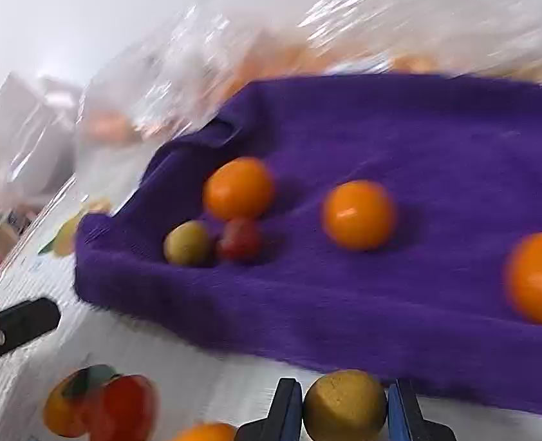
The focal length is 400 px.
(1) What distance is there between point (521, 116) and the small red fruit at (239, 238) in m? Roughly is fine.
Solution: 0.20 metres
(2) Tell me if the small green fruit at (186, 243) is beyond 0.3 metres from the camera. Return a boolean.
Solution: false
(3) Tell me the distance from the camera to the yellow-green fruit at (344, 409). In m, please. Roughly is fine.
Solution: 0.10 metres
(4) Would the small red fruit at (239, 238) be more than 0.08 metres from the camera in this shot? Return a boolean.
Solution: true
(5) What distance is there between the small green fruit at (186, 243) and the yellow-green fruit at (344, 409) in m? Roughly is fine.
Solution: 0.13 metres
(6) What's the straight distance from point (519, 213) over to the purple towel at (465, 316) in m? Roughly is fine.
Solution: 0.10 metres
(7) Report the depth value at point (363, 308). In m, please. Roughly is fine.
Solution: 0.13 metres
